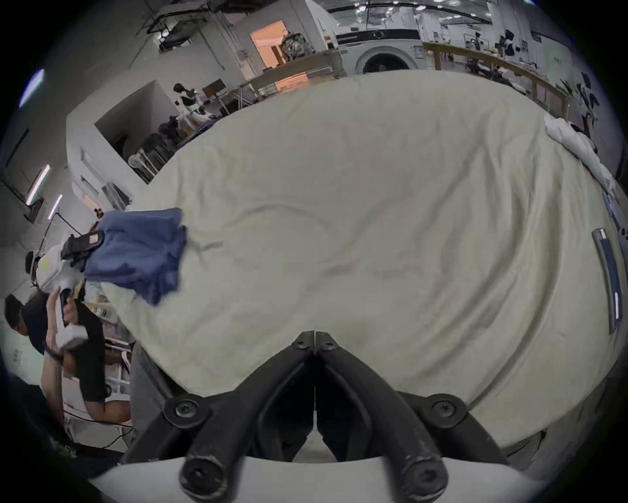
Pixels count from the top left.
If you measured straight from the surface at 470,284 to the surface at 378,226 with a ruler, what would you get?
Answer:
10.2 cm.
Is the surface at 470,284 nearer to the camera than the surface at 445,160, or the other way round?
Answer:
The surface at 470,284.
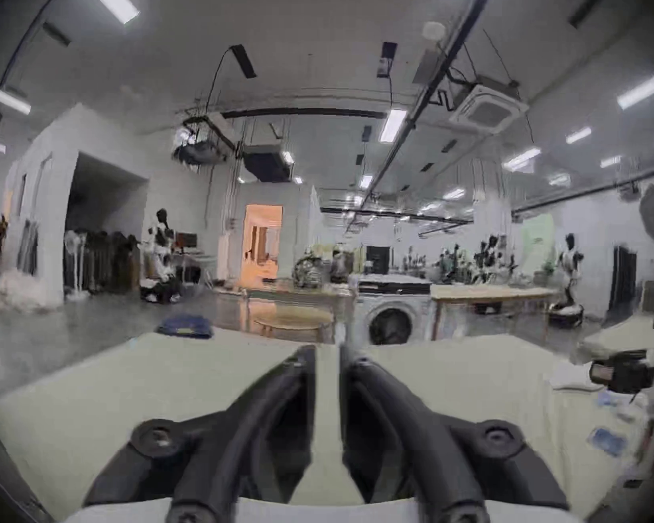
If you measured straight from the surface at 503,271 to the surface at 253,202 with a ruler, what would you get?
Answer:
677.4 cm.
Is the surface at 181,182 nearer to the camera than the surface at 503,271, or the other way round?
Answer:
The surface at 503,271.
